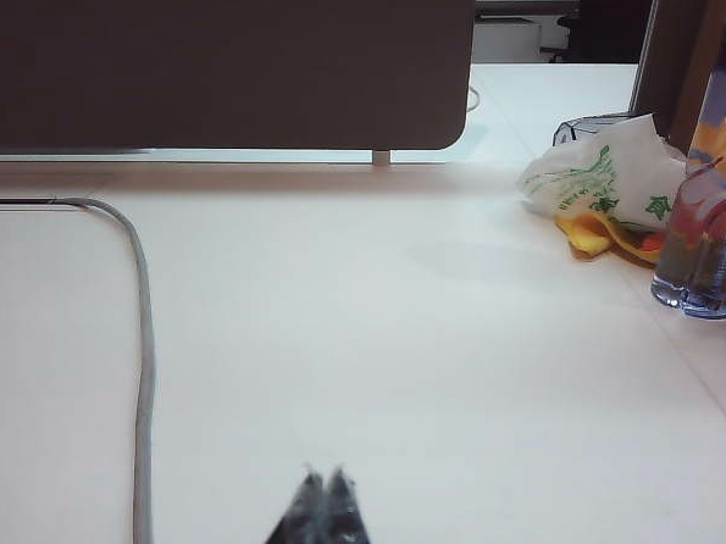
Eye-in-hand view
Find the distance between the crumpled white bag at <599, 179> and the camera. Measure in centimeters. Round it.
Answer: 48
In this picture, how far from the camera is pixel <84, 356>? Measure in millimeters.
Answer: 370
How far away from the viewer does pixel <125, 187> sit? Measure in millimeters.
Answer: 630
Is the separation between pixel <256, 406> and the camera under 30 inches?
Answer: Yes
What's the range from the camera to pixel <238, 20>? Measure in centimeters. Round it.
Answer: 59
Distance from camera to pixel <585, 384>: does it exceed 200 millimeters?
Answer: Yes
